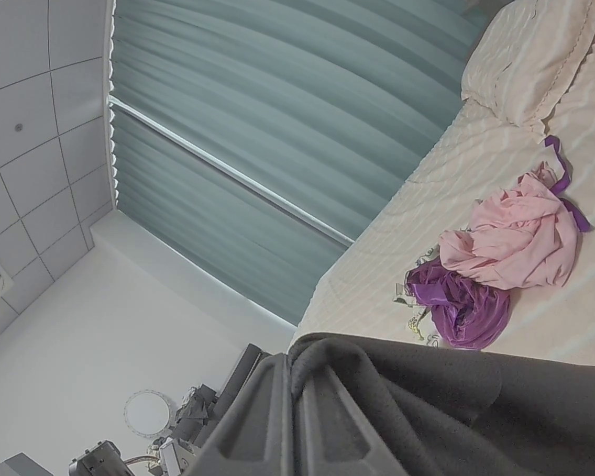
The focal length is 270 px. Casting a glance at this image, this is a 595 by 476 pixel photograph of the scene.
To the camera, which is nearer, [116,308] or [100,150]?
[100,150]

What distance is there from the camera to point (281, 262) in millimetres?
2601

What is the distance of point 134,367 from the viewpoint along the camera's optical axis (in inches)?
99.95

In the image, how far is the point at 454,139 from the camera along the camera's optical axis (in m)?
0.942

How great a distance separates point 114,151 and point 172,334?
2.175 metres

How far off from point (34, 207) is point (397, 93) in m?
3.137

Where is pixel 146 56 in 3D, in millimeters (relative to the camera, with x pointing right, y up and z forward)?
(-1184, 1412, 1677)

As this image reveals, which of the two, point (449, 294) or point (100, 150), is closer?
point (449, 294)

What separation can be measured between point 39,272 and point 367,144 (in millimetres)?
3566

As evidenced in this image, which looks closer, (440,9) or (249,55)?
(440,9)

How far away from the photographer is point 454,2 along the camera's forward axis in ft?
3.174

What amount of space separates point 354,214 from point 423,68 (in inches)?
42.24

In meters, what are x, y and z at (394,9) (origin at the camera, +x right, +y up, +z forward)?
(0.516, 1.162, 1.079)

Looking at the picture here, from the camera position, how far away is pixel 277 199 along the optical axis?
6.909 ft

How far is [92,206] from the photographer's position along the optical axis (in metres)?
2.723

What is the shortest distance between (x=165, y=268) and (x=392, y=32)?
314.5cm

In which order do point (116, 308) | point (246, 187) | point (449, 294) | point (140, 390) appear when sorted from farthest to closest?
1. point (116, 308)
2. point (140, 390)
3. point (246, 187)
4. point (449, 294)

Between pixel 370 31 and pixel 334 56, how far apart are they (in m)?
0.243

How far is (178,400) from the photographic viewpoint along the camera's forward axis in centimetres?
253.5

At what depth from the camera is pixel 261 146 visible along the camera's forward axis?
187.2 centimetres

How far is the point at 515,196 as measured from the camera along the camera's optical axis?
0.396m

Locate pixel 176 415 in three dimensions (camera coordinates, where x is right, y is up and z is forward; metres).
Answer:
(-1.219, -1.848, 2.381)

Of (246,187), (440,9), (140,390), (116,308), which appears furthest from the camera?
(116,308)
